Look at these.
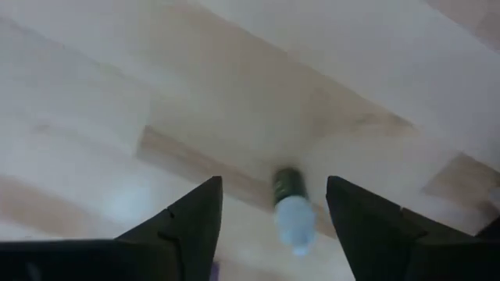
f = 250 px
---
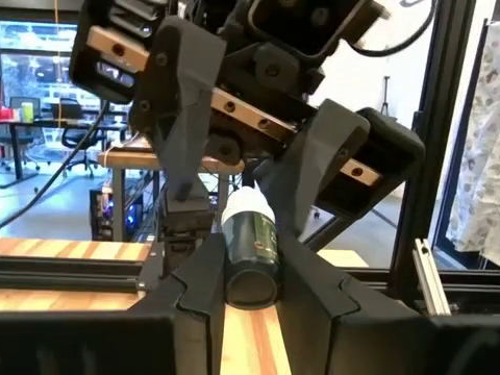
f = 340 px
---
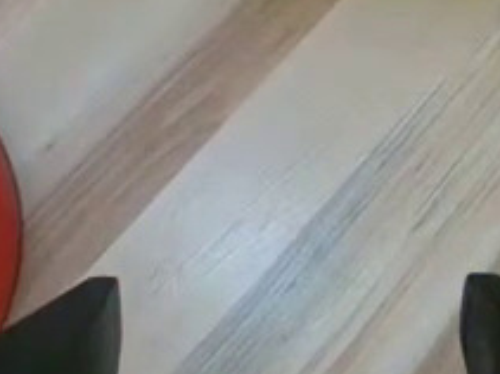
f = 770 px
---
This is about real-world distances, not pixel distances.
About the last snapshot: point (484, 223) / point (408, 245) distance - 2.4 cm
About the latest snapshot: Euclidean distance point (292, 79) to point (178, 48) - 4.2 cm
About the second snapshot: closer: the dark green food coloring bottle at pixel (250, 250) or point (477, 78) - The dark green food coloring bottle at pixel (250, 250)
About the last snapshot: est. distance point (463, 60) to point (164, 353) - 13.6 cm
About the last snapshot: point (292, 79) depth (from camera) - 26.1 cm
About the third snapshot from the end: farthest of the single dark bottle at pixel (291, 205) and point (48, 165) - Point (48, 165)
